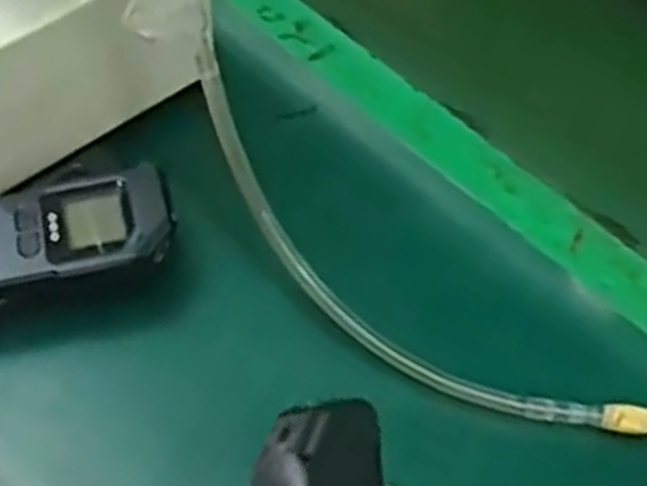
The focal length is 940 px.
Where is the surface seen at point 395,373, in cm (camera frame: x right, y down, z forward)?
(3.2, 5.9, 43.0)

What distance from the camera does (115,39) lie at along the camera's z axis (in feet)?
1.534

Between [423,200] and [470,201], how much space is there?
27mm

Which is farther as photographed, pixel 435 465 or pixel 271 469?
pixel 435 465

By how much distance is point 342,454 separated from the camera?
0.335m

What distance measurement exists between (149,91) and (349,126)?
113 millimetres

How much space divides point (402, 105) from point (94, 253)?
8.14 inches

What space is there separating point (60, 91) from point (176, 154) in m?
0.068

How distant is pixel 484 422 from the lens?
43.2cm

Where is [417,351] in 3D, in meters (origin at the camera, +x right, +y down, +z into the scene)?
(0.043, 0.049, 0.434)

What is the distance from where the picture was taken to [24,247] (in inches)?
17.31

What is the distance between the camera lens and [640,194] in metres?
0.686

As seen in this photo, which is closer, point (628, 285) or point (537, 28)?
point (628, 285)

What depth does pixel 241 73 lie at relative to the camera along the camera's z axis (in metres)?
0.535

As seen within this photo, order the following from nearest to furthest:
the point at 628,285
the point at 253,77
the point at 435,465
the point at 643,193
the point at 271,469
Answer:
1. the point at 271,469
2. the point at 435,465
3. the point at 628,285
4. the point at 253,77
5. the point at 643,193

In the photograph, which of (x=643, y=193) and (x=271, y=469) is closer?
(x=271, y=469)

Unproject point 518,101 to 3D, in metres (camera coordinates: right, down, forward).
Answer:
(0.148, -0.108, 0.729)

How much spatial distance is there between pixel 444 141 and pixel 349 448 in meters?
0.240

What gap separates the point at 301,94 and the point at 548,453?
239 millimetres

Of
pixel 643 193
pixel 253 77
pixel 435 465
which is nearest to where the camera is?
pixel 435 465

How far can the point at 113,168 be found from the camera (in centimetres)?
47.4

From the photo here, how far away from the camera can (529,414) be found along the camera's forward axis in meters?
0.431

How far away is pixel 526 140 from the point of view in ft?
2.379
